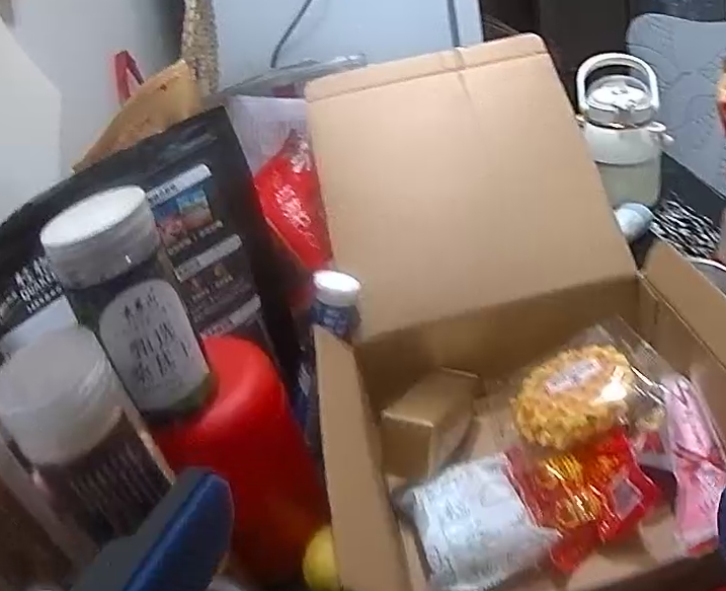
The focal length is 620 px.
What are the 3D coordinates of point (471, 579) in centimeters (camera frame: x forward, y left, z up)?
(34.3, -6.0, -17.1)

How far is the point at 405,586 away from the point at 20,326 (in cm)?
28.0

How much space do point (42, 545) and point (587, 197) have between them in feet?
1.497

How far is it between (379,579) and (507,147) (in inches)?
14.37

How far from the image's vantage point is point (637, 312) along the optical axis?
1.557 feet

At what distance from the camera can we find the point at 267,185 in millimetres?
629

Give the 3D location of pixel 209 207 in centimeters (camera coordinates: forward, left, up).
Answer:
(41.8, 10.7, 6.0)

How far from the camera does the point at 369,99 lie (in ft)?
1.765

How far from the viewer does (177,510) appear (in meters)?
0.097

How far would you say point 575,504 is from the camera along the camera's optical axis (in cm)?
36.3

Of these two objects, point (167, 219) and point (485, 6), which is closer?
point (167, 219)

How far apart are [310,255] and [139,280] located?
20.3 cm

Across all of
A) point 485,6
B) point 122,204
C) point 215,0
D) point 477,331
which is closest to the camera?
point 122,204

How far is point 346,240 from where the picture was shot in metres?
0.491

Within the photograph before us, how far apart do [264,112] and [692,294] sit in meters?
0.450

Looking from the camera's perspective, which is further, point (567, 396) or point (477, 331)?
point (477, 331)

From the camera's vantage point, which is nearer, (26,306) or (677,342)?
(26,306)

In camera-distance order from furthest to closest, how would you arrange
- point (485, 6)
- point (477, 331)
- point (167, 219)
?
point (485, 6), point (477, 331), point (167, 219)

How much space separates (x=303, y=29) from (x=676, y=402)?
2.915 ft

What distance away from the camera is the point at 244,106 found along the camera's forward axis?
24.95 inches

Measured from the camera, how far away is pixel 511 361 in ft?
1.607

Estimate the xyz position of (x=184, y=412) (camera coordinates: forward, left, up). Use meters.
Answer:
(0.321, 0.097, -0.061)

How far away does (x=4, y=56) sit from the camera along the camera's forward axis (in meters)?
0.468
